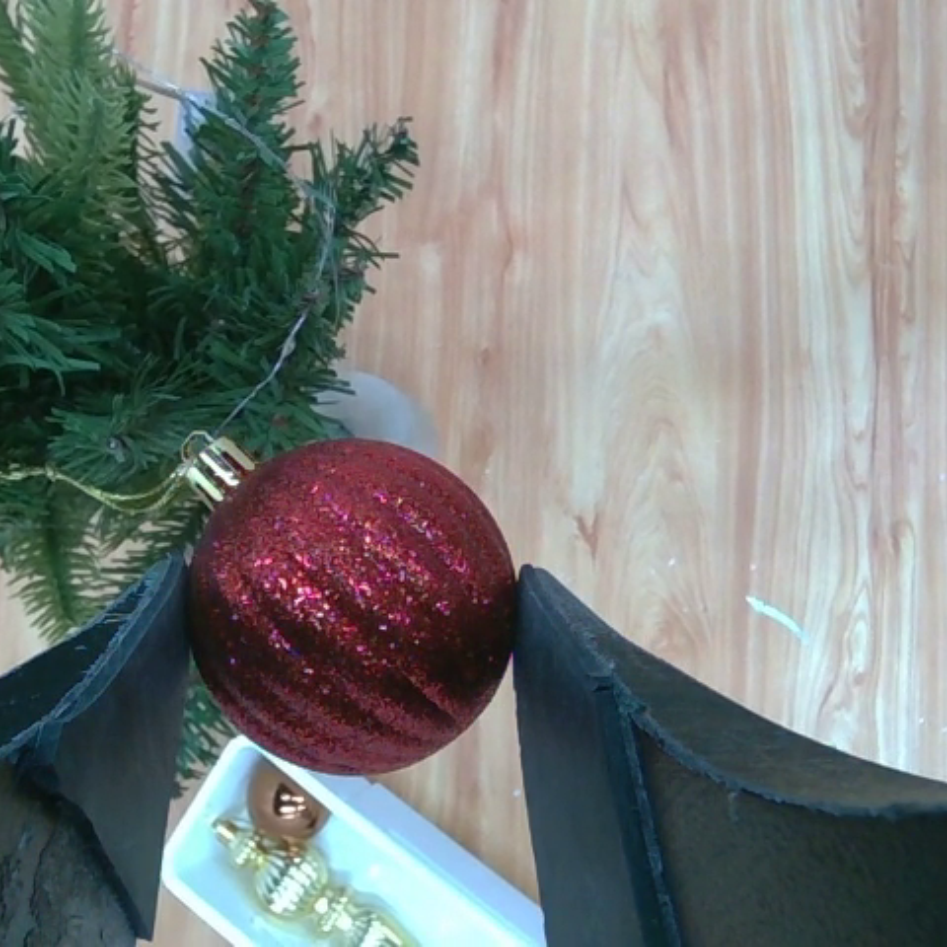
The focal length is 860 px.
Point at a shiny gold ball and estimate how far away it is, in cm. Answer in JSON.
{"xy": [287, 813], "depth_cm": 45.1}
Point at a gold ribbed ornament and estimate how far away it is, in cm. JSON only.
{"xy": [296, 892], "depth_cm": 45.5}
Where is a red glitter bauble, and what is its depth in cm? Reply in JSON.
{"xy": [350, 567], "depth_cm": 12.9}
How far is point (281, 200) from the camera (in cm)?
19.5
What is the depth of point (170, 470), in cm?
18.5
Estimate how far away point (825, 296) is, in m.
0.423
